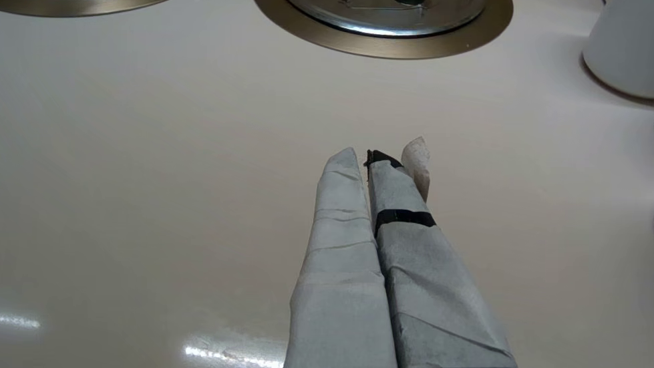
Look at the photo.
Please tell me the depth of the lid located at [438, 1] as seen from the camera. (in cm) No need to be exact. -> 47
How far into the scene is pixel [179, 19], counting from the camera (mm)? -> 436
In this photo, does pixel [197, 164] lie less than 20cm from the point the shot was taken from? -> No
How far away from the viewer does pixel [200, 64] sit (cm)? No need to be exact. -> 39
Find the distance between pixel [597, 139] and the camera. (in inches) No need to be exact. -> 14
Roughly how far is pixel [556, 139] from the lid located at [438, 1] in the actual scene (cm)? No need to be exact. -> 21
